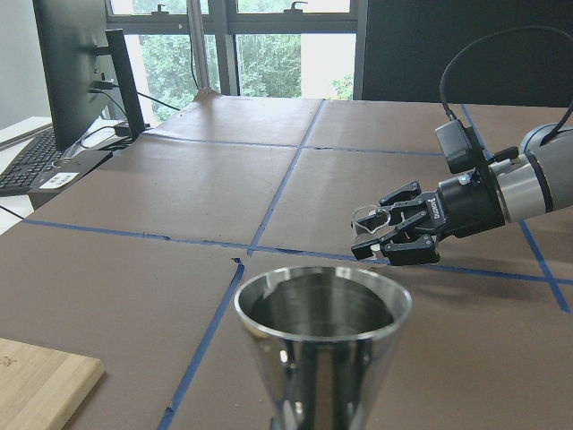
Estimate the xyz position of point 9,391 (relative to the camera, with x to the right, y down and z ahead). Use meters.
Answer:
(-0.259, 0.163, 0.386)

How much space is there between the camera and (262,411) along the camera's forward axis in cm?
38.5

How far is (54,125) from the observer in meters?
0.828

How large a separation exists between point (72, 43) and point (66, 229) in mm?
447

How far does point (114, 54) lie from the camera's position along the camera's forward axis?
1.006 m

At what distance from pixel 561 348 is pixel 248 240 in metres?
0.411

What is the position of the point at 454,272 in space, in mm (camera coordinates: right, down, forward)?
(220, 73, 548)

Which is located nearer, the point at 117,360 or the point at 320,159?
the point at 117,360

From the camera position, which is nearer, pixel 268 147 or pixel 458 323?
pixel 458 323

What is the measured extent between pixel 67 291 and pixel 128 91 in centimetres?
67.8

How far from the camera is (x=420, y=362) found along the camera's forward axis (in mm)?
428

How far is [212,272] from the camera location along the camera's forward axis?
1.845 ft

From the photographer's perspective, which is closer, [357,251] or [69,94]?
[357,251]

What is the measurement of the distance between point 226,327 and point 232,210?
0.884 feet

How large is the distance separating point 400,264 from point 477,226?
0.099 metres

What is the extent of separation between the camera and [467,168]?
45.7 cm

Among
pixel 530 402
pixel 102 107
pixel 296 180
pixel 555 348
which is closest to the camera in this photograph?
pixel 530 402

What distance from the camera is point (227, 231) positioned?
65.2cm

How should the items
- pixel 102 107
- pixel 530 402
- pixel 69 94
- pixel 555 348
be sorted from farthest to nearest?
1. pixel 102 107
2. pixel 69 94
3. pixel 555 348
4. pixel 530 402

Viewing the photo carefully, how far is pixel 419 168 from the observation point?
0.834m

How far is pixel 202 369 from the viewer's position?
0.426 meters

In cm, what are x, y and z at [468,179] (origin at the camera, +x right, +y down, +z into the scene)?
(20.7, -4.3, 47.5)

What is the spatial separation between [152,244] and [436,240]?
15.78 inches
